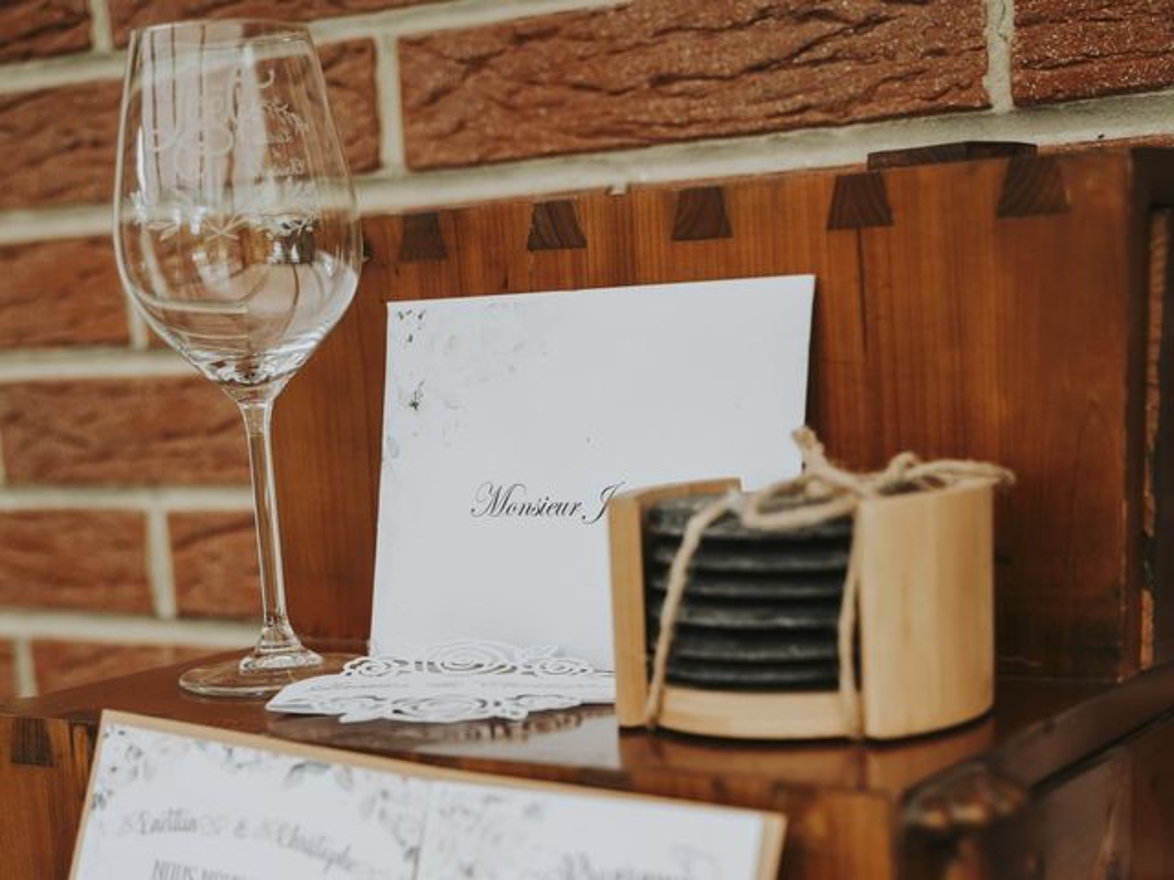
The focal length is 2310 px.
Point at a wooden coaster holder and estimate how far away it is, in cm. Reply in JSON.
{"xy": [890, 624], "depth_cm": 67.2}
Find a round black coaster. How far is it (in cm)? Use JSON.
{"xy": [756, 558], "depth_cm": 68.3}
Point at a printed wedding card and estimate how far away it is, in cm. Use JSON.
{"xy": [564, 444], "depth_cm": 83.7}
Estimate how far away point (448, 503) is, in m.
0.863
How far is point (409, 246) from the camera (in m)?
0.899
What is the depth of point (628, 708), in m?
0.713
